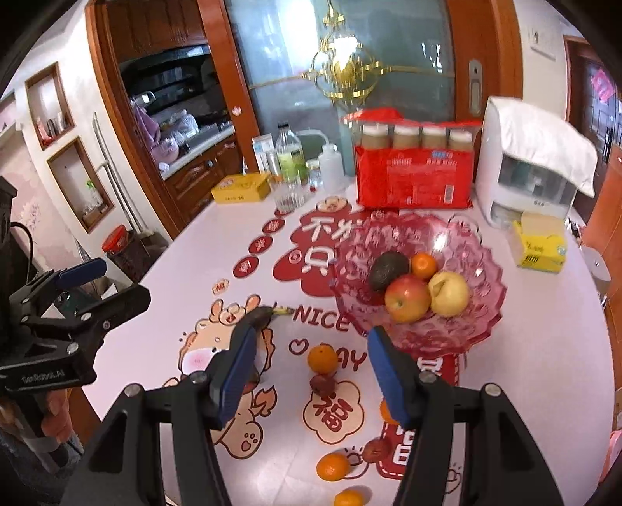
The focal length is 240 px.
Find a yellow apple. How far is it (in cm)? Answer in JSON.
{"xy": [448, 293], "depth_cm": 28.4}
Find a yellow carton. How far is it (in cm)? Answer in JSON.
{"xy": [241, 188], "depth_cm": 64.0}
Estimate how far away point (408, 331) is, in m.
0.304
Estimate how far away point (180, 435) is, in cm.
4.6
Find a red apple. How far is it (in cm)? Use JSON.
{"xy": [407, 298], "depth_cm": 30.1}
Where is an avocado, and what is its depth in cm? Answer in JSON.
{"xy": [387, 270], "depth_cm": 34.3}
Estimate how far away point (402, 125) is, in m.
0.404
